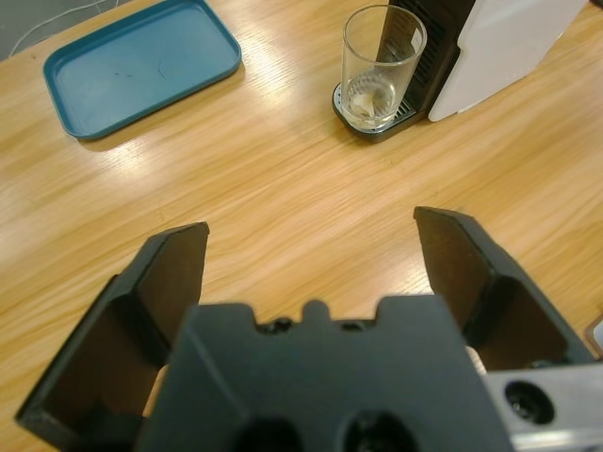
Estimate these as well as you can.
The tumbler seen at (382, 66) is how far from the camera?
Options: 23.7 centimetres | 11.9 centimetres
23.7 centimetres
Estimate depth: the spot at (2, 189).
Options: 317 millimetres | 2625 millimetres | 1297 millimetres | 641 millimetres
317 millimetres
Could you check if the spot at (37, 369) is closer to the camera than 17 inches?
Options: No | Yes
Yes
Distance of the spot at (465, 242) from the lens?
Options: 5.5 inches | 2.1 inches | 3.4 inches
3.4 inches
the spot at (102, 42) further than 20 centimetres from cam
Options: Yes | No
Yes
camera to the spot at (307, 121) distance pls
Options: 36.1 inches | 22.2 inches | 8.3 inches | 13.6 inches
13.6 inches
